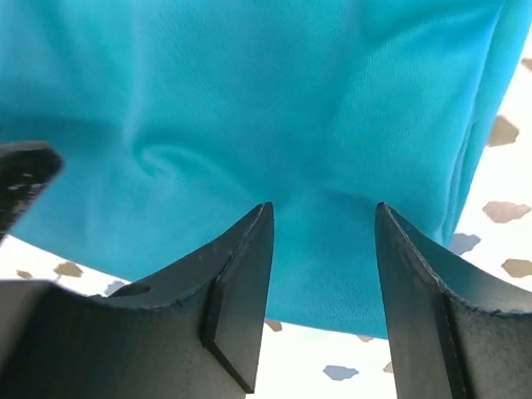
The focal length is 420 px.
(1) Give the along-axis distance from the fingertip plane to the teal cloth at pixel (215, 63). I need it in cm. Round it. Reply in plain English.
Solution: Along the tool axis, the teal cloth at pixel (215, 63) sits beyond the tool tip by 4 cm.
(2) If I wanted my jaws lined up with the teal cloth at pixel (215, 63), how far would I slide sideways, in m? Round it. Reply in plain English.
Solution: The left/right gap between the gripper fingers and the teal cloth at pixel (215, 63) measures 0.04 m left.
